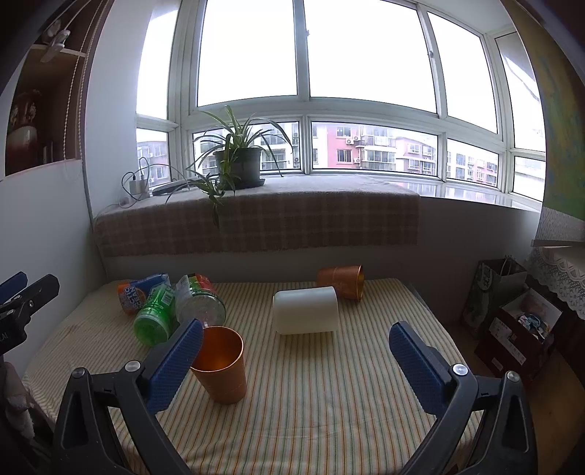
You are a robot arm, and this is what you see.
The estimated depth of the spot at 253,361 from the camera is 0.298 m.
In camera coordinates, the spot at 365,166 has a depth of 1.216 m.
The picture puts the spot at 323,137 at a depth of 1.151 m.
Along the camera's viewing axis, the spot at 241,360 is 0.222 m out.
